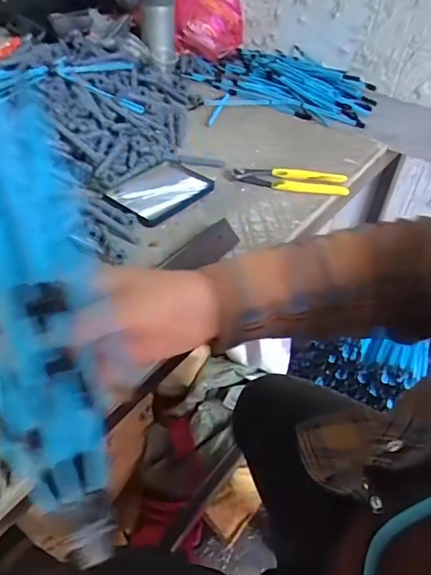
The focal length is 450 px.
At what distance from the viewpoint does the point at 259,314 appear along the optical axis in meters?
0.334

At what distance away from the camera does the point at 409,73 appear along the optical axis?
0.802m

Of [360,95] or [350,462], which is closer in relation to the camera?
[350,462]

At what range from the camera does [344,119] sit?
78.1 cm

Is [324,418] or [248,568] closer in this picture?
[324,418]

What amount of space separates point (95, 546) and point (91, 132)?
0.550 m

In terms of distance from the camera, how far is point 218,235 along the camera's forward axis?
0.537m

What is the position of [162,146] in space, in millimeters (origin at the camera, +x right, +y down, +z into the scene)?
(-81, -217, 690)

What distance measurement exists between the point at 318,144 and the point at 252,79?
0.240 metres

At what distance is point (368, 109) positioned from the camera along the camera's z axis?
0.796m

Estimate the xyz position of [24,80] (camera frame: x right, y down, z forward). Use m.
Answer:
(-0.297, -0.321, 0.698)

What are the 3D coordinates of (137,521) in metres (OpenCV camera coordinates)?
(-0.171, 0.510, 0.981)

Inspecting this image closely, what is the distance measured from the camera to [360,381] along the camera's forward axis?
36.25 inches

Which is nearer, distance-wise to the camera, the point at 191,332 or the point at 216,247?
the point at 191,332

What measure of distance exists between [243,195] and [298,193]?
7.7 cm

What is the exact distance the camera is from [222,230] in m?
0.541

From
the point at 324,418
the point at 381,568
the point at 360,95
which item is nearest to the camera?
the point at 381,568

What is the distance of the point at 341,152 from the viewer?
0.712 meters

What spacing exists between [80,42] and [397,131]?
0.588 metres

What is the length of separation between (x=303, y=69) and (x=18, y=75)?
52.5 cm

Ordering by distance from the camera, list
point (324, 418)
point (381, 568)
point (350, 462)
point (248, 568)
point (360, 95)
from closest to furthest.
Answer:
point (381, 568) < point (350, 462) < point (324, 418) < point (360, 95) < point (248, 568)

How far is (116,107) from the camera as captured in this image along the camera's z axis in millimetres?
716

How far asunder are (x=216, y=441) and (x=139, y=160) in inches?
27.17
